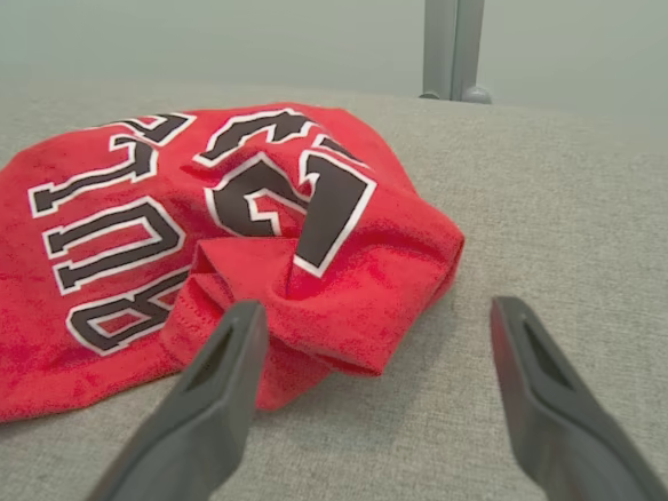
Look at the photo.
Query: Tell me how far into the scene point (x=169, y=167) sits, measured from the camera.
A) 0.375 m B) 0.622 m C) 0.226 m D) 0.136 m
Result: C
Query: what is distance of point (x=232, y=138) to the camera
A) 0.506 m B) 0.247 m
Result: B
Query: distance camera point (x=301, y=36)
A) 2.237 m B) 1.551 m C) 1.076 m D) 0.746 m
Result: D
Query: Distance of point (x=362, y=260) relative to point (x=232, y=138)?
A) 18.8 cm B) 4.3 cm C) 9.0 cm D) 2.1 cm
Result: C
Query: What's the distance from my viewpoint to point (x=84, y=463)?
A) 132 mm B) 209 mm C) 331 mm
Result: B
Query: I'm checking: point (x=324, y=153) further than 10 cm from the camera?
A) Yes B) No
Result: A
